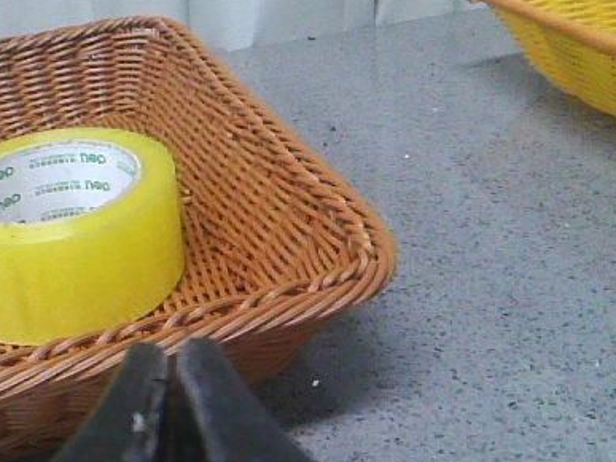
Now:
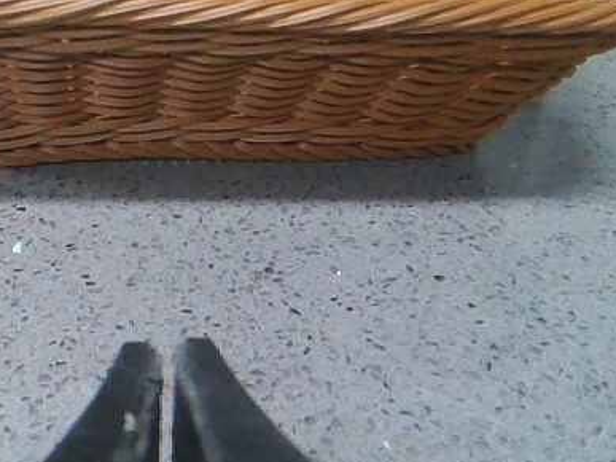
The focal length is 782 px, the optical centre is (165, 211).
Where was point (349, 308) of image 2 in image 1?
out of view
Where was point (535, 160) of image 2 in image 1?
[332, 372]
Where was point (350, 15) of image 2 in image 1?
hidden
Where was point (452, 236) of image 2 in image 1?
out of view
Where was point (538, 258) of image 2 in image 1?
out of view
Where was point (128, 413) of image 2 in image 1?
on the gripper
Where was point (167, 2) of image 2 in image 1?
out of view
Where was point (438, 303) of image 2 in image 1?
out of view
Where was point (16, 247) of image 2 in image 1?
out of view
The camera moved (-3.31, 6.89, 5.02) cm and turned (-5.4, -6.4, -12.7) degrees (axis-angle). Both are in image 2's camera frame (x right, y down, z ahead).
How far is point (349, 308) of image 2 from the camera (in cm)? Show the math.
Match in image 1: out of view, so can't triangulate
Estimated depth ≈ 19.9 cm
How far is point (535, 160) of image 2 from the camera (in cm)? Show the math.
Match in image 1: (332, 372)
Lens distortion: small
Corrected for the turn = (332, 372) rotated by (5.4, 6.4, 12.7) degrees = (389, 343)
Shift in y = 343 − 160 = 183 px
Pixels from centre = 343 − 211 = 132 px
Depth = (focal length × move down − pixels from centre × move ahead) ÷ shift = (782 × 6.89 − 132 × 5.02) ÷ 183 = (5387.98 − 662.64) ÷ 183 = 4725.34 ÷ 183 = 25.8 cm
